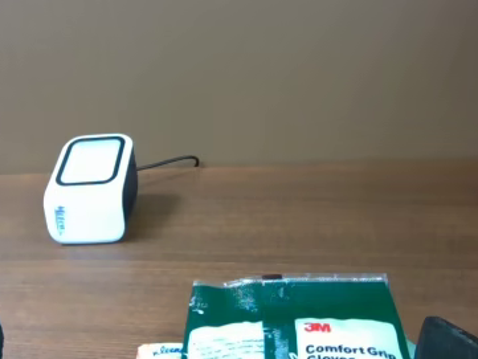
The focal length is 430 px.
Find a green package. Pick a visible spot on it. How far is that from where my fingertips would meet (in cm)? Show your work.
Where the fingertips would meet: pixel (208, 336), depth ~ 9.5 cm
Green package: pixel (297, 354), depth ~ 24.7 cm
Forward = object depth - fingertip depth = 24.7 - 9.5 = 15.2 cm
Right of the fingertips ~ 5.1 cm
Down from the fingertips ~ 6.6 cm
Straight-line distance = sqrt(forward**2 + right**2 + down**2) = sqrt(15.2**2 + 5.1**2 + 6.6**2) = 17.3 cm
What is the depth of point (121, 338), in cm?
34.5
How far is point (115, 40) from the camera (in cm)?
57.9
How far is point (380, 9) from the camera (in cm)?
52.2
